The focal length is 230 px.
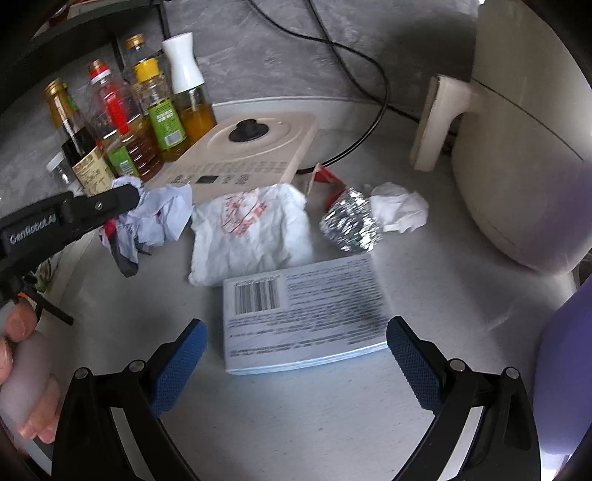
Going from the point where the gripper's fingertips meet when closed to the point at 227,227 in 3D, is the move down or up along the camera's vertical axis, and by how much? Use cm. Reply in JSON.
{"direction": "up", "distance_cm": 5.7}

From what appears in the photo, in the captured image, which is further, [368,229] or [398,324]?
[368,229]

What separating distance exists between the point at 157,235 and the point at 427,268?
0.206m

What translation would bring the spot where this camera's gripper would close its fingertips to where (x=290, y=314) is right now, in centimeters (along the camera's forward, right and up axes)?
(0.1, -0.4, 0.1)

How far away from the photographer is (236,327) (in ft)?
0.422

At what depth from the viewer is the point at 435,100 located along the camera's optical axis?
0.138 meters

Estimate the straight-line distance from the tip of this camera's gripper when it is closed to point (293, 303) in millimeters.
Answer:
9

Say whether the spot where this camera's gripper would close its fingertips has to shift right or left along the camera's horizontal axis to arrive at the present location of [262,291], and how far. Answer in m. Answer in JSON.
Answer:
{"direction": "left", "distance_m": 0.022}

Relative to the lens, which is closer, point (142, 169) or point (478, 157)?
point (478, 157)

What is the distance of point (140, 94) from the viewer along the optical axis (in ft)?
0.721

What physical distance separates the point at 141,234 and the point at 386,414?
196 millimetres

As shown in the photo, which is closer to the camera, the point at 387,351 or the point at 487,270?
the point at 387,351

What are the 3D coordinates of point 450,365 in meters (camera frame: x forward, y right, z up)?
(0.062, 0.057, -0.041)

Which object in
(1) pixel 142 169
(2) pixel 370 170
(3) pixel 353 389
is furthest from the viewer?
(1) pixel 142 169

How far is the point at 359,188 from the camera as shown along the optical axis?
8.80 inches

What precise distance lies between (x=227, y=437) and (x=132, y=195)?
0.170 metres

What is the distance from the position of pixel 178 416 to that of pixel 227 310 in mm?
90

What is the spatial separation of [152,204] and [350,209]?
0.139 meters

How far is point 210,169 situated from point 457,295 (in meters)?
0.270

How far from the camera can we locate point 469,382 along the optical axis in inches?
1.99

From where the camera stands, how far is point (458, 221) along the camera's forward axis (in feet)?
0.614

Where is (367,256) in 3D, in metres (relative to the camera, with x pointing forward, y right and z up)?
(0.150, 0.048, -0.002)

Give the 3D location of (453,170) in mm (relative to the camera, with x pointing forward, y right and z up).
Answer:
(214, 192, 101)

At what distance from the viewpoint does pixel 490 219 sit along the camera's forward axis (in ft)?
0.496

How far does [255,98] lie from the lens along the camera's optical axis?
1.034 feet

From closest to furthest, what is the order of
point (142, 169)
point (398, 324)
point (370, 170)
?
point (398, 324)
point (370, 170)
point (142, 169)

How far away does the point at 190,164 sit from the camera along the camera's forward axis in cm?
24.6
